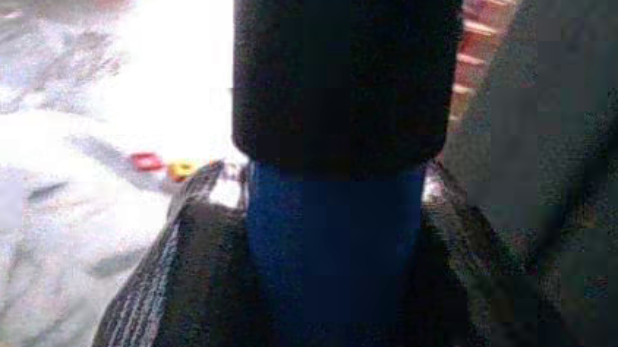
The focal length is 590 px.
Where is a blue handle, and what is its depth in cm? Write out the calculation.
Position in the image: (333, 261)
Opposite edges: (262, 278), (403, 283)
Span in the image = √((403 − 262)² + (283 − 278)²) = 141 px
True span ≈ 1.6 cm
Depth = focal length × true span / span in the image = 590 × 1.6 / 141 = 6.7 cm
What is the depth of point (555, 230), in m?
0.37
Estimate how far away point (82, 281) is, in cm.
104.6
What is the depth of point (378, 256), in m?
0.06
